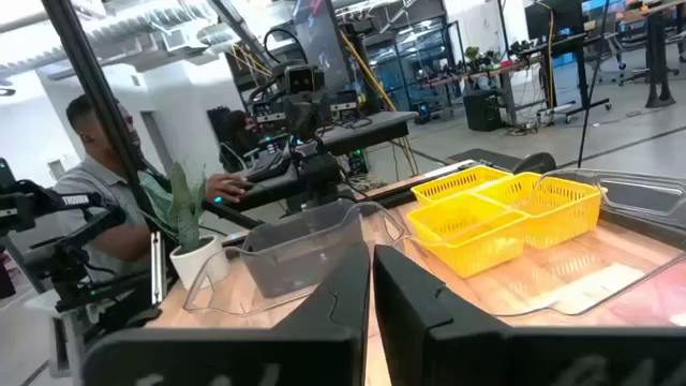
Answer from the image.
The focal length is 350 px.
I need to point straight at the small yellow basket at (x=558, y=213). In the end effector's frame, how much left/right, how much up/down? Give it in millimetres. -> It's 267 millimetres to the right and 122 millimetres down.
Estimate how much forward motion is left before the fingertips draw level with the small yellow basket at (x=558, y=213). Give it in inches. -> 12.2 inches more.
